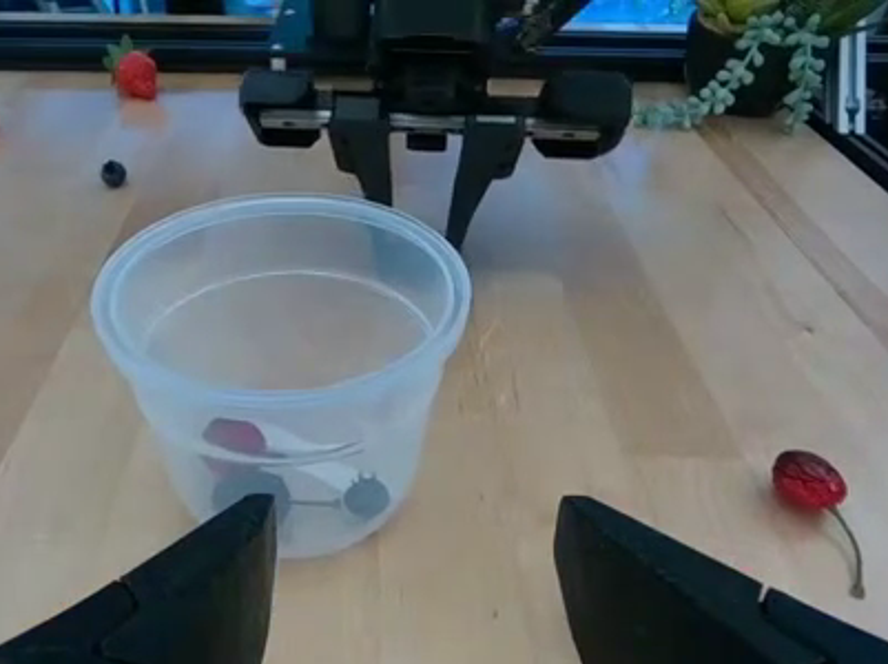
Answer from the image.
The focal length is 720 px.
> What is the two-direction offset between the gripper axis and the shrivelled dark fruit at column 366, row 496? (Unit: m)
left by 0.007 m and down by 0.045 m
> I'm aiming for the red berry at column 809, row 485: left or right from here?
right
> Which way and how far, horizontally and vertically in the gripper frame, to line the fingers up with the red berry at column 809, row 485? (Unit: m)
right by 0.147 m and down by 0.055 m
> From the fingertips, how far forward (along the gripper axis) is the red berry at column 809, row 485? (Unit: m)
0.127 m
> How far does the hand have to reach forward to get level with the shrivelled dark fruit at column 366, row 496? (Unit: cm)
9.9 cm
